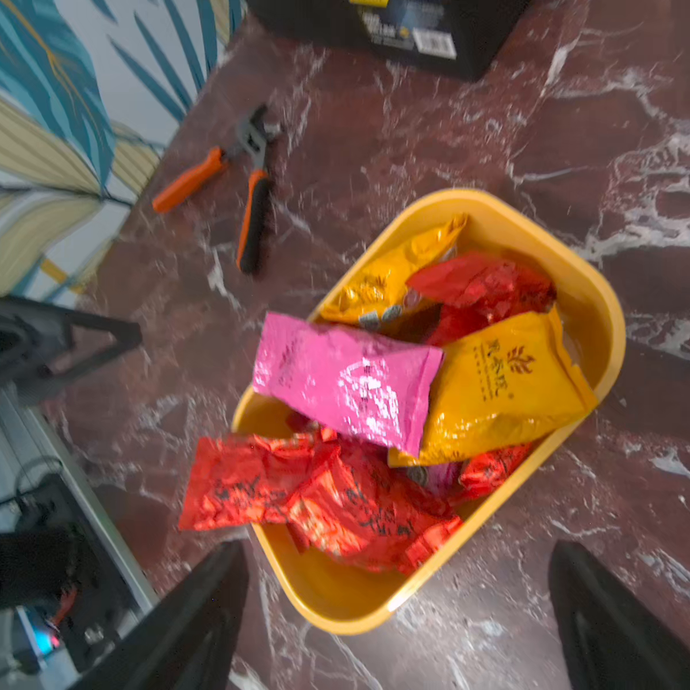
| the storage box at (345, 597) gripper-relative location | left 3.1 centimeters; down 14.9 centimeters; forward 8.3 centimeters |
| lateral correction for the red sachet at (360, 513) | left |
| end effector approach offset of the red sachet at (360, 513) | 8.0 centimeters |
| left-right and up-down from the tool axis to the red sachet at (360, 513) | left 1.9 centimeters; down 7.8 centimeters |
